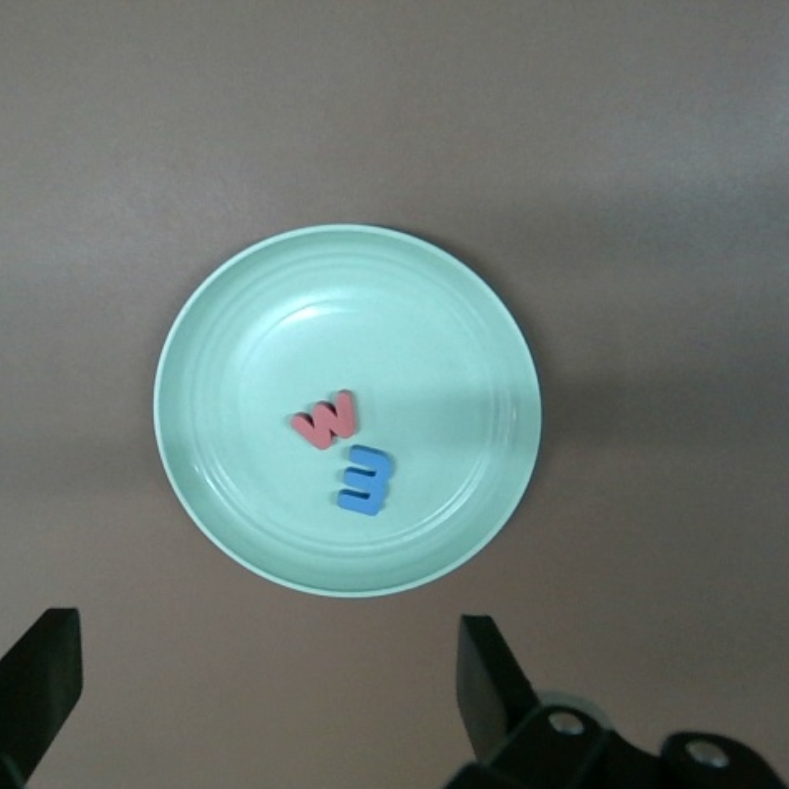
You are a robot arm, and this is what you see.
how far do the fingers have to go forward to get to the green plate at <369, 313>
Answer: 181 millimeters
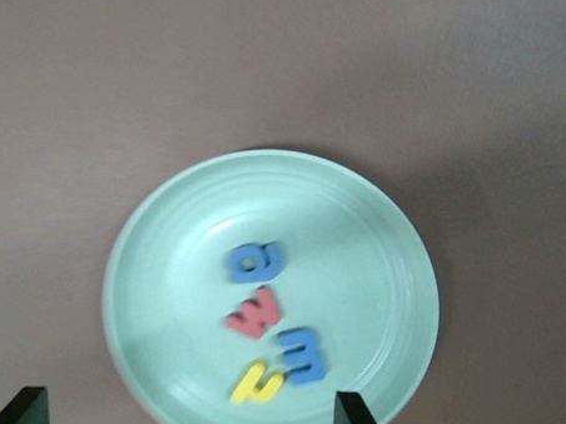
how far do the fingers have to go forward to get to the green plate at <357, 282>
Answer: 141 millimeters
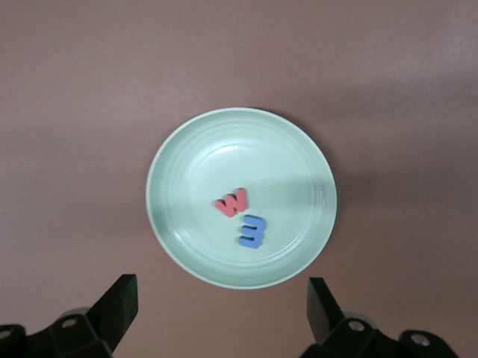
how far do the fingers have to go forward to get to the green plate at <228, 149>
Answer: 155 millimeters
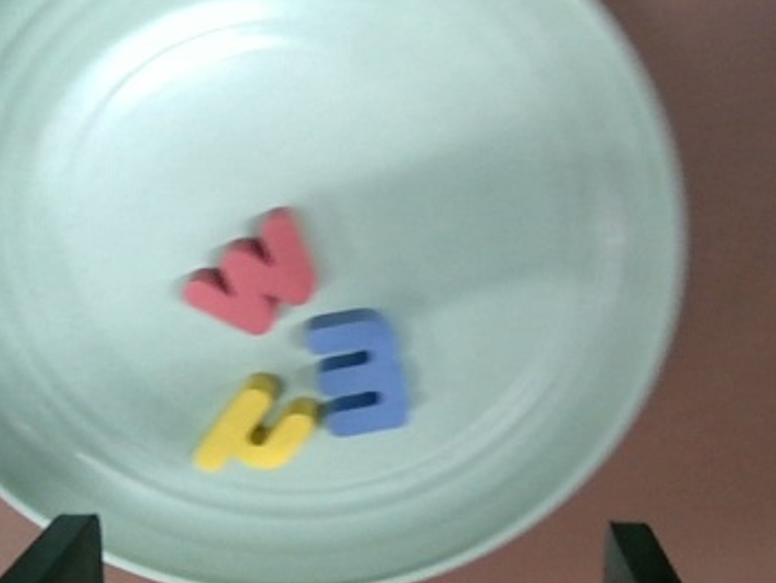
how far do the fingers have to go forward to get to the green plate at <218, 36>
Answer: 55 millimeters
